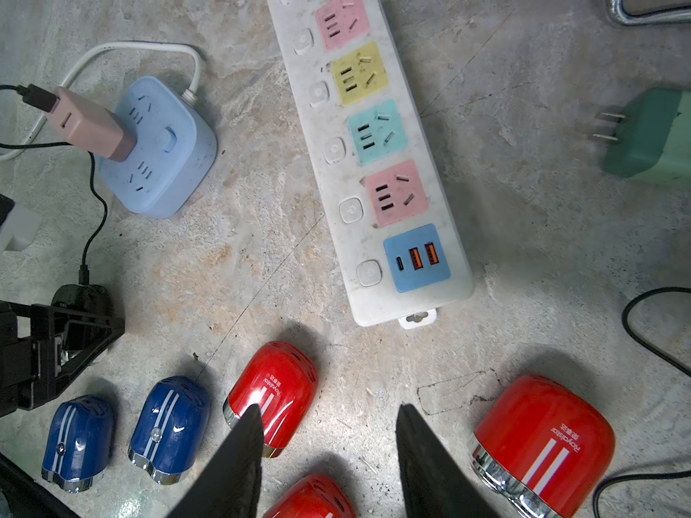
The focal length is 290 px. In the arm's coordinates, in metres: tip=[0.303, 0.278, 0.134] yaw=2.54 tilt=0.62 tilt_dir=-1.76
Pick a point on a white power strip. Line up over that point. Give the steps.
White power strip: pixel (393, 296)
Going straight down, the gripper lands at: (374, 347)
Offset right in the image ~ 0.016 m
Offset up in the image ~ 0.035 m
Image right, in the arm's axes = (cos(yaw), sin(yaw)) = (cos(2.54), sin(2.54)) = (-0.824, 0.566)
Image up, in the arm's axes = (-sin(yaw), cos(yaw)) = (-0.566, -0.824)
Move = offset right * image right + offset up * image up = 0.016 * (-0.824, 0.566) + 0.035 * (-0.566, -0.824) = (-0.033, -0.020) m
Target = tip + move = (0.303, 0.278) + (-0.033, -0.020) = (0.270, 0.258) m
Length of the move = sqrt((-0.033)**2 + (-0.020)**2) = 0.039 m
Lined up before moving (within 0.02 m)? 0.039 >= 0.02, so no
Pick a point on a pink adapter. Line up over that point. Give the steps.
Pink adapter: pixel (89, 120)
Going straight down, the gripper lands at: (374, 347)
Offset right in the image ~ -0.199 m
Offset up in the image ~ 0.154 m
Image right, in the arm's axes = (cos(yaw), sin(yaw)) = (cos(2.54), sin(2.54)) = (-0.824, 0.566)
Image up, in the arm's axes = (-sin(yaw), cos(yaw)) = (-0.566, -0.824)
Move = offset right * image right + offset up * image up = -0.199 * (-0.824, 0.566) + 0.154 * (-0.566, -0.824) = (0.077, -0.240) m
Target = tip + move = (0.303, 0.278) + (0.077, -0.240) = (0.380, 0.038) m
Length of the move = sqrt(0.077**2 + (-0.240)**2) = 0.252 m
Lined up before moving (within 0.02 m)? 0.252 >= 0.02, so no
